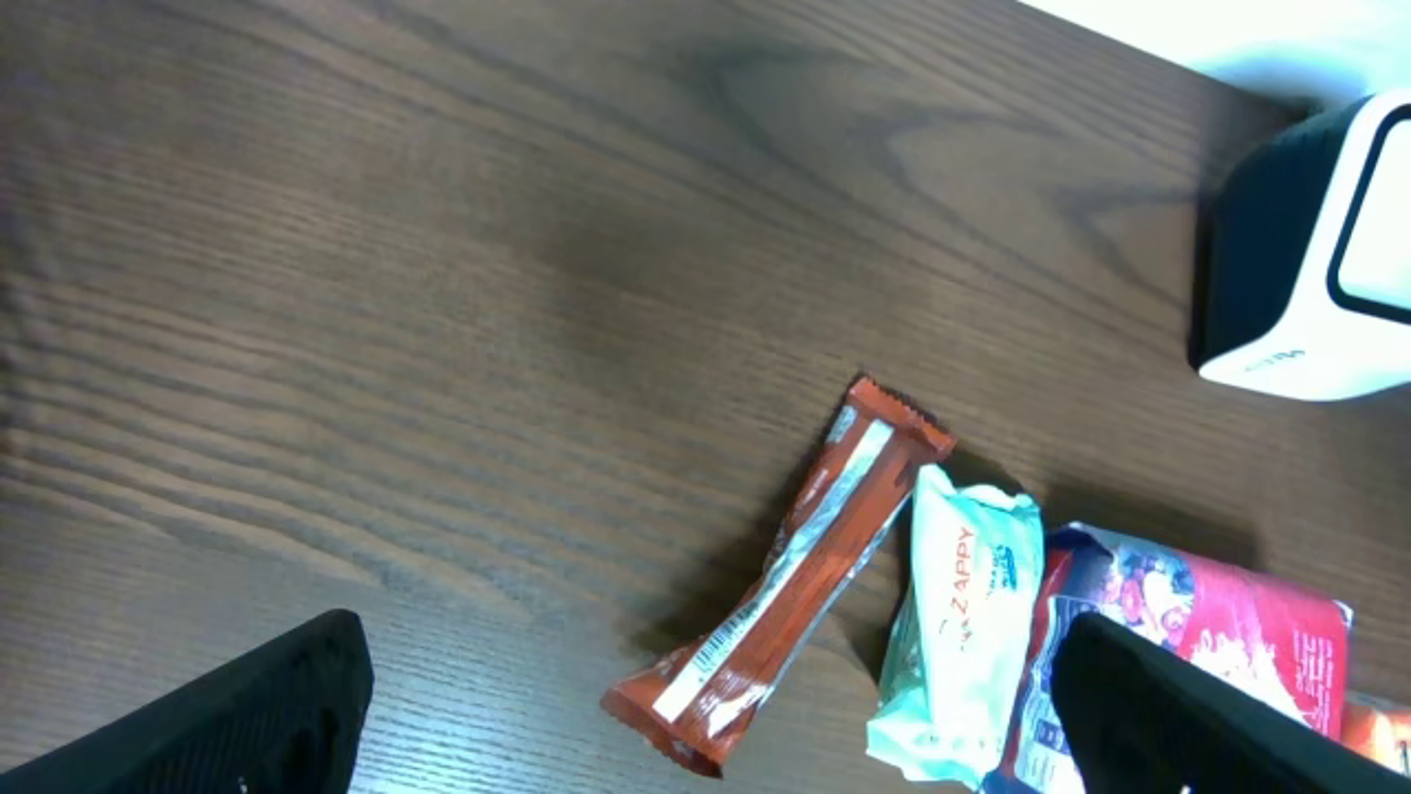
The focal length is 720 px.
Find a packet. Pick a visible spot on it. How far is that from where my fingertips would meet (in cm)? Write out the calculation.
Where the fingertips would meet: at (703, 651), depth: about 9.5 cm
Packet: at (688, 702), depth: about 25.4 cm
Forward = object depth - fingertip depth = 25.4 - 9.5 = 15.9 cm
Right of the fingertips: about -0.7 cm
Down from the fingertips: about 7.4 cm
Total distance = sqrt(forward^2 + right^2 + down^2) = sqrt(15.9^2 + (-0.7)^2 + 7.4^2) = 17.6 cm
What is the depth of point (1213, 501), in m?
0.35
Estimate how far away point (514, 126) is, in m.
0.31
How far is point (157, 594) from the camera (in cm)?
26.0
